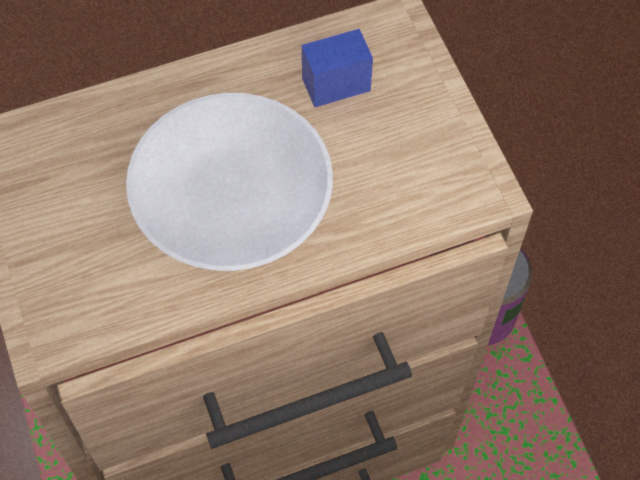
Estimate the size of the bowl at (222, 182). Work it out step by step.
Physical size ≈ 12.5 cm
Edge pixels: (126, 182), (331, 182)
Size in the image = 331 - 126 = 205 px
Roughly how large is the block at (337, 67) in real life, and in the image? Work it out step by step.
Physical size ≈ 4.2 cm
Edge pixels: (328, 37), (346, 97)
Size in the image = sqrt((346 - 328)^2 + (97 - 37)^2) = 63 px
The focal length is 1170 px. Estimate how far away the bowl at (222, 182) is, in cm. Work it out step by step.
Depth = focal length * physical size / size in the image = 1170 * 12.5 / 205 = 71.3 cm
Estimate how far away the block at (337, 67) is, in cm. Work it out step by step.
Depth = focal length * physical size / size in the image = 1170 * 4.2 / 63 = 78.0 cm
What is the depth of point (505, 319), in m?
1.16
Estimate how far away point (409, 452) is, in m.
1.08
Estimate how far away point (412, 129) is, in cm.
76.5
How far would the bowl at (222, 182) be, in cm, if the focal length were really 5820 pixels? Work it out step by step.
Depth = focal length * physical size / size in the image = 5820 * 12.5 / 205 = 354.9 cm
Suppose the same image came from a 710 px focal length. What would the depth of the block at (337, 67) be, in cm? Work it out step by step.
Depth = focal length * physical size / size in the image = 710 * 4.2 / 63 = 47.3 cm
